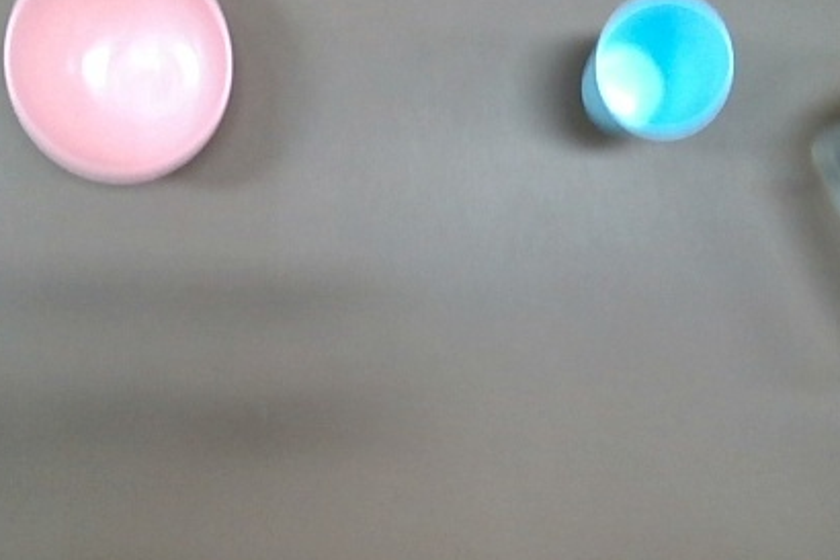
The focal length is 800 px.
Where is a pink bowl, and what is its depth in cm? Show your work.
Pixel: (117, 35)
Edges: (5, 61), (230, 61)
Size in the image = 230 - 5 = 225 px
True size ≈ 13.4 cm
Distance = focal length · true size / size in the image = 800 · 13.4 / 225 = 47.6 cm
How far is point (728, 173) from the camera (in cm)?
52.3
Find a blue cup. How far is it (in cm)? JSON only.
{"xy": [658, 72], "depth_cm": 51.0}
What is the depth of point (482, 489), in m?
0.55
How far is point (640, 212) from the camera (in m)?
0.53
